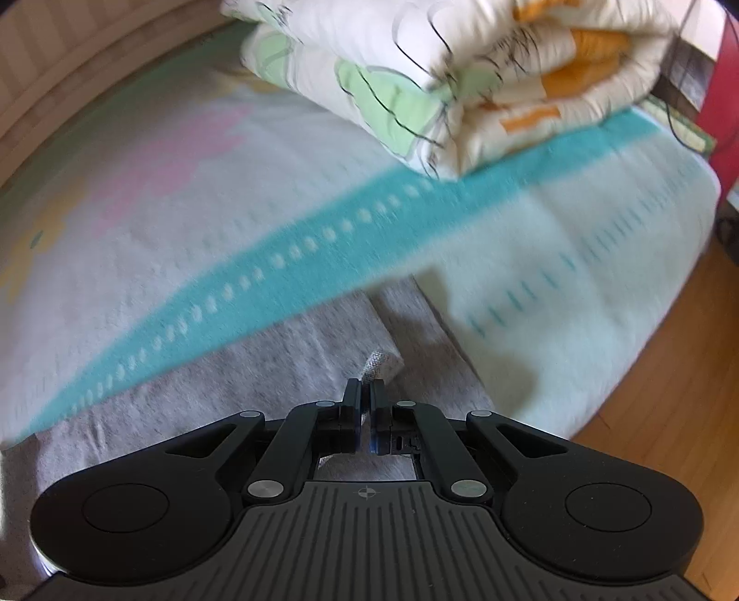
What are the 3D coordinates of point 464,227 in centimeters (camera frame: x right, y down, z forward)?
(7.9, -7.1, 26.8)

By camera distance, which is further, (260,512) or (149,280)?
(149,280)

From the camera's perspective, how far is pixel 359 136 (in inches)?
13.47

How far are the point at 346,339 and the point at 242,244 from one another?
142 millimetres

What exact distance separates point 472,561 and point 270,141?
0.429 meters

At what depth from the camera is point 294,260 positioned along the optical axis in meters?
0.276

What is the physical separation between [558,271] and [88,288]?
0.487m

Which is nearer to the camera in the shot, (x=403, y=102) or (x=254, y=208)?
(x=403, y=102)

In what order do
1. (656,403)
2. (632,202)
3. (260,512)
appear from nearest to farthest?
(260,512), (656,403), (632,202)

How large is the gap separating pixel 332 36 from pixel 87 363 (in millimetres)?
372

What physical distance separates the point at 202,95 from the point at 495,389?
666mm

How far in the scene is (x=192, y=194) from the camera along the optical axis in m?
0.344

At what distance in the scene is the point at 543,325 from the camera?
0.745 ft

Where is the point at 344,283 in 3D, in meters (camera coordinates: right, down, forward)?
(-0.017, -0.023, 0.259)

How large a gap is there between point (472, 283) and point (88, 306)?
1.295ft

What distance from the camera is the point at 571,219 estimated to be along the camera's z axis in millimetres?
264

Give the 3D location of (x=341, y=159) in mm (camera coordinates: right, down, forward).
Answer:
(-26, -159, 328)

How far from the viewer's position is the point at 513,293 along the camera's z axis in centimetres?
23.8

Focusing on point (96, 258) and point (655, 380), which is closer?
point (655, 380)

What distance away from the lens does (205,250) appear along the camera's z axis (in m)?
0.296

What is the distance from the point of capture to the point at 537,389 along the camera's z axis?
0.685ft

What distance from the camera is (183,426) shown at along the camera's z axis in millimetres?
213

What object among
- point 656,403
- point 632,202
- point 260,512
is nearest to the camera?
point 260,512
